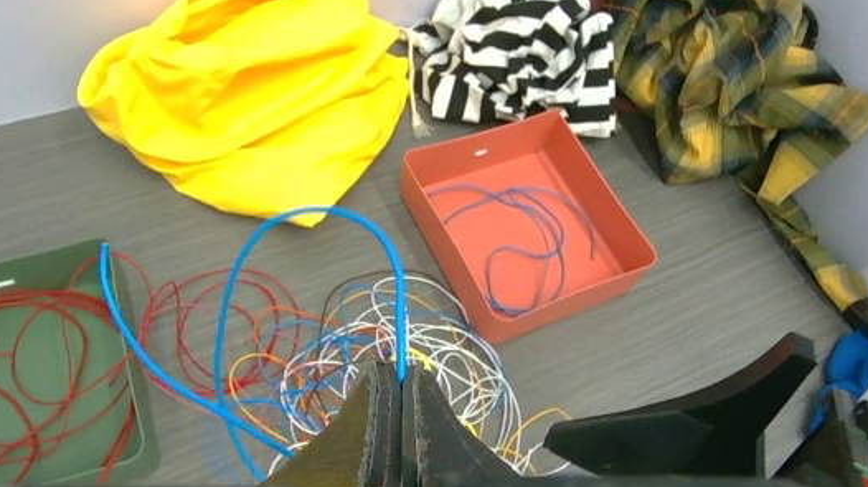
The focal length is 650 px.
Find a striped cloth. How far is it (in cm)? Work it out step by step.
Location: (509, 56)
Opposite edges: (415, 45), (612, 68)
Size in pixels = sqrt((612 - 415)^2 + (68 - 45)^2) = 198 px
Physical size: about 23.0 cm
Depth = focal length * physical size / size in pixels = 650 * 23.0 / 198 = 75.5 cm
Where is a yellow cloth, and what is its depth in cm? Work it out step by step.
Location: (259, 94)
Opposite edges: (157, 171), (369, 13)
Size in pixels = sqrt((369 - 157)^2 + (171 - 13)^2) = 264 px
Physical size: about 26.1 cm
Depth = focal length * physical size / size in pixels = 650 * 26.1 / 264 = 64.3 cm
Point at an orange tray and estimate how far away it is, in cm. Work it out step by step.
Location: (514, 293)
Opposite edges: (478, 133), (576, 311)
Size in pixels = sqrt((576 - 478)^2 + (311 - 133)^2) = 203 px
Physical size: about 20.6 cm
Depth = focal length * physical size / size in pixels = 650 * 20.6 / 203 = 66.0 cm
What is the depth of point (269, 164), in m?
0.626
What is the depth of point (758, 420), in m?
0.270
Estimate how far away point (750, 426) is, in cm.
27.3
